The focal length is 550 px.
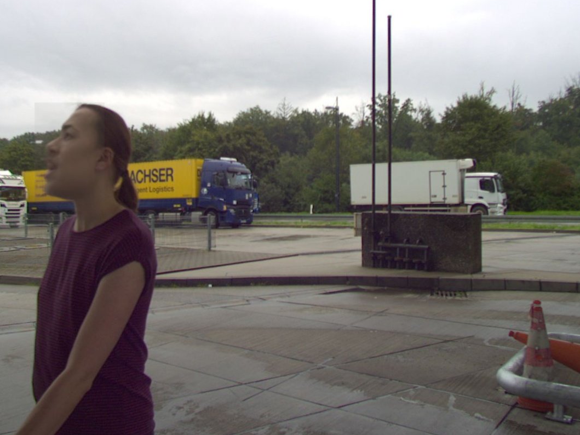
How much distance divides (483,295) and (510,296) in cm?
44

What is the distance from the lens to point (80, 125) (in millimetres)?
1335

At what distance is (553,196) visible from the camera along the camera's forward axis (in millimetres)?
42324

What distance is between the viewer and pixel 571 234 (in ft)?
76.3

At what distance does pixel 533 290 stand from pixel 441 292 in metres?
1.38

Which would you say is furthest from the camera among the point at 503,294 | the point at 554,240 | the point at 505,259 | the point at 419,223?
the point at 554,240

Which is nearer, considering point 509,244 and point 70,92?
point 70,92

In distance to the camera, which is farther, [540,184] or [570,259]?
[540,184]

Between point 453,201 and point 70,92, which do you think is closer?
point 70,92

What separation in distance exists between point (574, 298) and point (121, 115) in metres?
8.40

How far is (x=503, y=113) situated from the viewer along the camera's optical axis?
45.1 m

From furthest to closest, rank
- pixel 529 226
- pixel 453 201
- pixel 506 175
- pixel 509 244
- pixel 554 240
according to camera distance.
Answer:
1. pixel 506 175
2. pixel 453 201
3. pixel 529 226
4. pixel 554 240
5. pixel 509 244

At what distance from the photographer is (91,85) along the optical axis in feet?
4.03

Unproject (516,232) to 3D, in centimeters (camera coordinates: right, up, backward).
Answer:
(1003, -59, -2514)

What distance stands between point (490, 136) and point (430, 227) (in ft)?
118

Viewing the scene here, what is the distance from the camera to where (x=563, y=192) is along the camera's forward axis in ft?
140

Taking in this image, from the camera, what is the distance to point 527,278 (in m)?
9.15

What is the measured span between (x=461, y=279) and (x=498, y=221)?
2103 centimetres

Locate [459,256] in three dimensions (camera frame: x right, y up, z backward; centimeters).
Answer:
(298, -66, -988)

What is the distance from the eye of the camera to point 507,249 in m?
17.1

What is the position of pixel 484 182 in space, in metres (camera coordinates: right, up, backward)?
(12.21, 2.17, -35.29)

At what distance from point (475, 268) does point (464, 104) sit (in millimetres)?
38586

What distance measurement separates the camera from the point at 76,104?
1.27 meters
